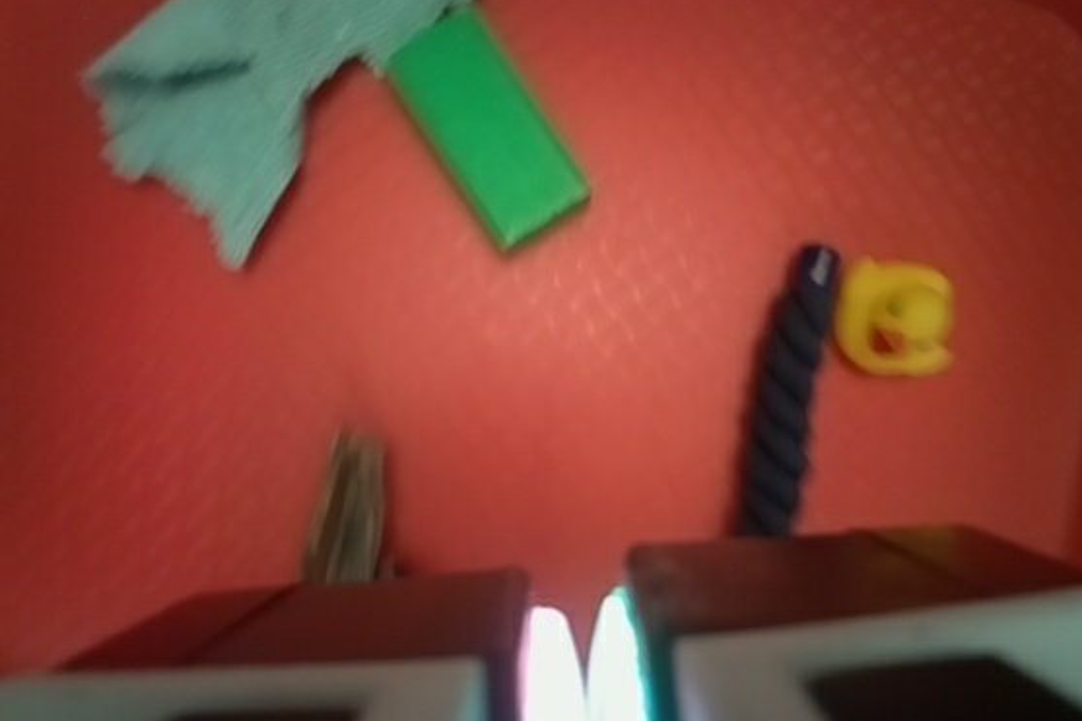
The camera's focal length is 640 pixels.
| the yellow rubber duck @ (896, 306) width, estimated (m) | 0.031 |
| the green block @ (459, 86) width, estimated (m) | 0.030 |
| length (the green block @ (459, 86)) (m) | 0.064 |
